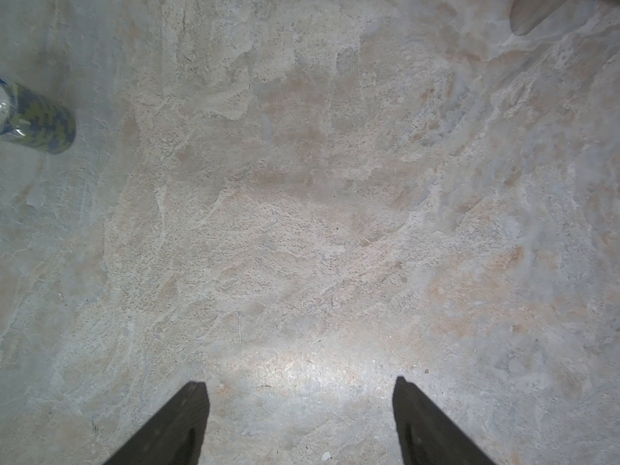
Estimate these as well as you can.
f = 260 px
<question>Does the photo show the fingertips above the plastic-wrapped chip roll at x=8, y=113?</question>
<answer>No.</answer>
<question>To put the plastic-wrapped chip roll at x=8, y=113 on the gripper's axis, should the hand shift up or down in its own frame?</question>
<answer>You'd move up.</answer>
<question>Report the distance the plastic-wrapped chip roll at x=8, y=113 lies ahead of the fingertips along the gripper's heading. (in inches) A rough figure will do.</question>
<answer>5 inches more.</answer>
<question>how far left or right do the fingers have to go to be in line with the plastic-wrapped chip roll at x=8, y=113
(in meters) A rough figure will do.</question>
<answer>Roughly 0.19 meters to the left.</answer>
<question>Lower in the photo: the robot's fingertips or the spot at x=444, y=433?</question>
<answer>The spot at x=444, y=433 is lower in the photo.</answer>
